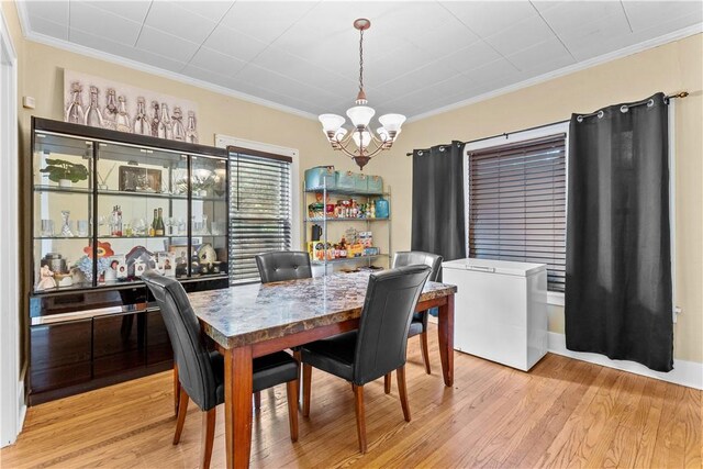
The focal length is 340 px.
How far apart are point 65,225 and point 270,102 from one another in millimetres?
2282

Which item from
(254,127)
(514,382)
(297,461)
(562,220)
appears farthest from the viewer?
(254,127)

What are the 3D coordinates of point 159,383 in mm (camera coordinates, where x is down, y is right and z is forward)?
(1146, -1470, 2592)

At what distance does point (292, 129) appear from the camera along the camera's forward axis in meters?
4.07

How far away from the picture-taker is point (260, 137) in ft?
12.5

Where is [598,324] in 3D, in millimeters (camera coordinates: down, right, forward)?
(761, 2084, 2855)

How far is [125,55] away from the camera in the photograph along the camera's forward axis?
281cm

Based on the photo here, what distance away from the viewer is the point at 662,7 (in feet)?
7.28

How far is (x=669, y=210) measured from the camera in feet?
8.27

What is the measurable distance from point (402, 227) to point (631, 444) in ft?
9.88

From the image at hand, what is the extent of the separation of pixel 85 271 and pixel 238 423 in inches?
78.3

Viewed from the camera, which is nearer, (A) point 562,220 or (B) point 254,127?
(A) point 562,220

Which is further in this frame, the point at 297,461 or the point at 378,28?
the point at 378,28

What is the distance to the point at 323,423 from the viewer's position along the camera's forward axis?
2.08 metres

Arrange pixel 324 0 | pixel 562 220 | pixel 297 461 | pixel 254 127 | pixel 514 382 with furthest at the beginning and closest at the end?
pixel 254 127
pixel 562 220
pixel 514 382
pixel 324 0
pixel 297 461

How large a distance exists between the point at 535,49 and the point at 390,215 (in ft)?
8.00

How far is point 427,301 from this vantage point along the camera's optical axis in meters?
2.35

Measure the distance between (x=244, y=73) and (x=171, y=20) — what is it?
82cm

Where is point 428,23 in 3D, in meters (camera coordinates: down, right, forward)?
(-1.47, 0.54, 2.36)

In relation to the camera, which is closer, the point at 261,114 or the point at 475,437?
the point at 475,437

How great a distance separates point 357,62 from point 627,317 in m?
3.04

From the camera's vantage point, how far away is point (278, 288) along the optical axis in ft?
7.77

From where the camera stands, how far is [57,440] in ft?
6.22
